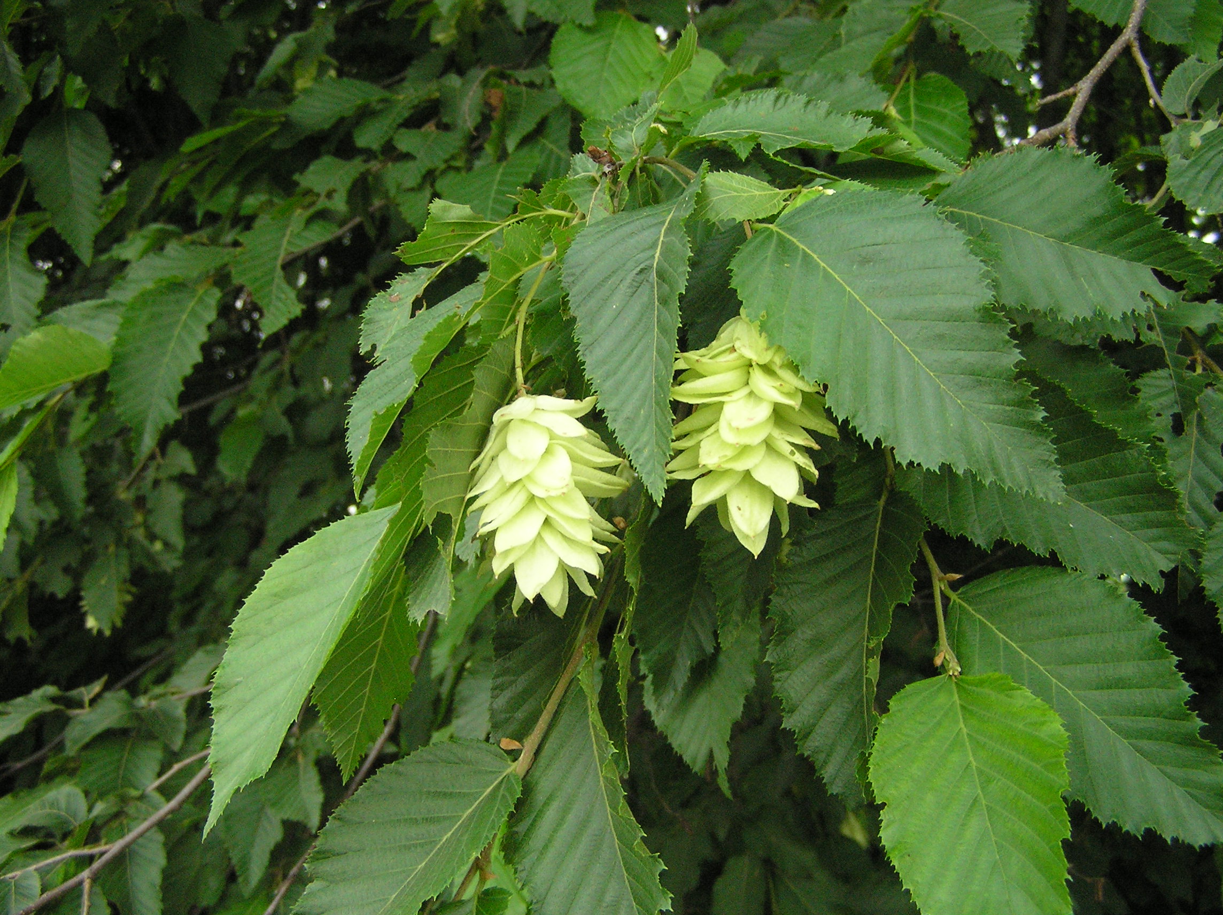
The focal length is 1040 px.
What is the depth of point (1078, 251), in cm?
24.7
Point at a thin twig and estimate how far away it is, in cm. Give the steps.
Pixel: (937, 585)
Edges: (923, 537), (952, 675)
Size in pixels = √((952 − 923)² + (675 − 537)²) = 141 px
Actual size ≈ 3.3 cm
Depth = focal length × actual size / size in pixels = 1040 × 3.3 / 141 = 24.3 cm
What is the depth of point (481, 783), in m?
0.235
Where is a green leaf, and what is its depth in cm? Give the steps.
Pixel: (898, 333)
Edges: (783, 215), (1057, 494)
Size in pixels = √((1057 − 783)² + (494 − 215)²) = 391 px
Actual size ≈ 7.9 cm
Depth = focal length × actual size / size in pixels = 1040 × 7.9 / 391 = 21.0 cm
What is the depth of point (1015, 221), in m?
0.250
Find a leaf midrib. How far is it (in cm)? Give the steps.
Pixel: (1076, 700)
Edges: (954, 595), (1201, 807)
Size in pixels = √((1201 − 954)² + (807 − 595)²) = 326 px
Actual size ≈ 7.4 cm
Depth = focal length × actual size / size in pixels = 1040 × 7.4 / 326 = 23.6 cm
